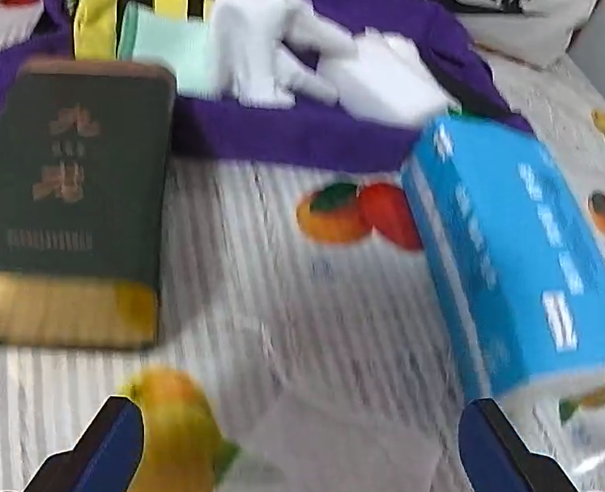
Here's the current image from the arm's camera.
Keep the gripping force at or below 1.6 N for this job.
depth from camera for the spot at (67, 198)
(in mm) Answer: 163
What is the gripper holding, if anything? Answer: The gripper isn't holding anything.
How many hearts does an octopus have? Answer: Three hearts
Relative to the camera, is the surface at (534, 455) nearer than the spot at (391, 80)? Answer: yes
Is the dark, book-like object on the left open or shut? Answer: The dark, book-like object on the left is shut.
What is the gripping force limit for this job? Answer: The gripping force limit is 1.6 N.
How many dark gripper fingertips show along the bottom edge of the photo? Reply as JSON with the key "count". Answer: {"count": 2}
